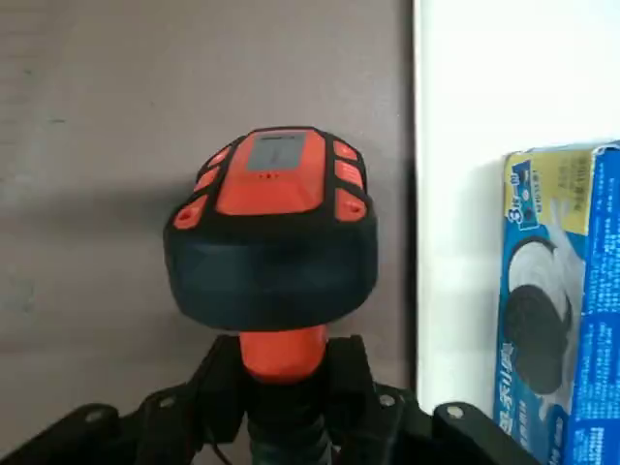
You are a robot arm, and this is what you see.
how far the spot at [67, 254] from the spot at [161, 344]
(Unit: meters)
Roughly 0.077 m.
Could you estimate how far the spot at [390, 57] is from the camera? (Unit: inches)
That's 7.5 in.
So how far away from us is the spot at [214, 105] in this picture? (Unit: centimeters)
Its depth is about 20.0 cm.
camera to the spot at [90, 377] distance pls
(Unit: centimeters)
23.4 cm, roughly.
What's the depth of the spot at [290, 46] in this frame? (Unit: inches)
Estimated at 7.6 in.
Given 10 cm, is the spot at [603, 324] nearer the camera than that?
No
